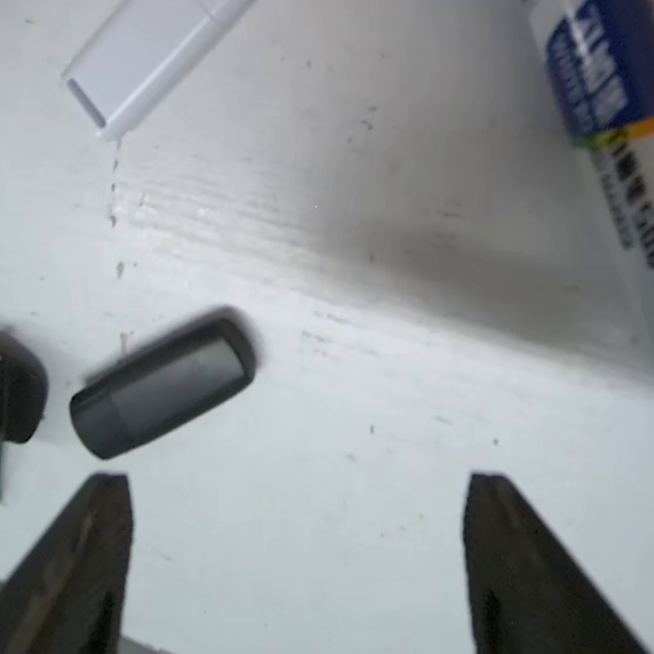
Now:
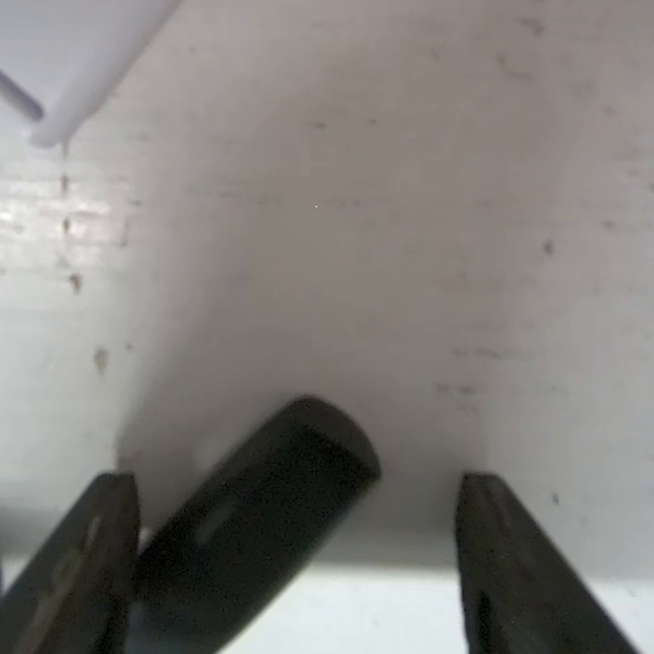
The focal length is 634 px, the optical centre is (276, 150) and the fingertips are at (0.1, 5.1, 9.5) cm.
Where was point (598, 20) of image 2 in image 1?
[403, 127]
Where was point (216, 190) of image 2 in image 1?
[191, 184]
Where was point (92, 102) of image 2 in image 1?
[133, 122]
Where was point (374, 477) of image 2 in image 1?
[260, 366]
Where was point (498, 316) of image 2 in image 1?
[340, 296]
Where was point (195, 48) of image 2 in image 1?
[188, 105]
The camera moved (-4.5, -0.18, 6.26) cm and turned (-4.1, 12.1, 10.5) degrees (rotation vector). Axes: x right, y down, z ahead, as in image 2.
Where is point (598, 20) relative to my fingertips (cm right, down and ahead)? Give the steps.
Match in image 1: (403, 127)
Lens distortion: small
With the camera's turn undone = (403, 127) rotated by (4.1, -12.1, -10.5) degrees = (258, 72)
Parallax in x = 258 - 598 = -340 px
Pixels from centre = 258 - 276 = -18 px
Depth = (focal length * move right - pixels from centre * move ahead) / parallax = (634 * (-4.5) - (-18) * 6.26) / (-340) = (-2853 - (-112.68)) / (-340) = -2740.32 / (-340) = 8.1 cm
Right of the camera ≈ 4.1 cm
Down from the camera ≈ -1.5 cm
Offset = (right, down, depth) - fingertips = (4.1, -1.5, 8.1) - (0.1, 5.1, 9.5) = (4.0, -6.6, -1.4) cm
Would the fingertips close on that exact spot? no
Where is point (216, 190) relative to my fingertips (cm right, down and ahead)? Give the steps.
Match in image 1: (191, 184)
Lens distortion: small
With the camera's turn undone = (191, 184) rotated by (4.1, -12.1, -10.5) degrees = (54, 168)
Parallax in x = 54 - 216 = -162 px
Pixels from centre = 54 - 276 = -222 px
Depth = (focal length * move right - pixels from centre * move ahead) / parallax = (634 * (-4.5) - (-222) * 6.26) / (-162) = (-2853 - (-1389.72)) / (-162) = -1463.28 / (-162) = 9.0 cm
Right of the camera = (x - centre x) * depth / focal length = (216 - 276) * 9.0 / 634 = -0.9 cm
Down from the camera = (y - centre y) * depth / focal length = (190 - 150) * 9.0 / 634 = 0.6 cm
Offset = (right, down, depth) - fingertips = (-0.9, 0.6, 9.0) - (0.1, 5.1, 9.5) = (-1.0, -4.5, -0.5) cm
Would the fingertips close on that exact spot? no
